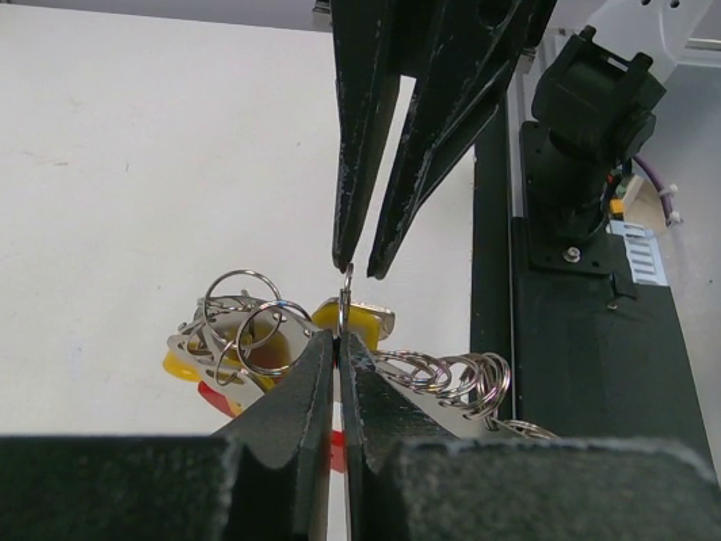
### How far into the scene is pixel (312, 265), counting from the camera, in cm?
46.0 centimetres

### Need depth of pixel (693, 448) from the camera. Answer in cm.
36.8 centimetres

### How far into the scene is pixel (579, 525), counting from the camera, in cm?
3.1 centimetres

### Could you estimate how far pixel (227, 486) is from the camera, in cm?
3.6 centimetres

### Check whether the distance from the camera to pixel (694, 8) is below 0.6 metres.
Yep

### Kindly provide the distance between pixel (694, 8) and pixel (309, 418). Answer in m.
0.424 metres

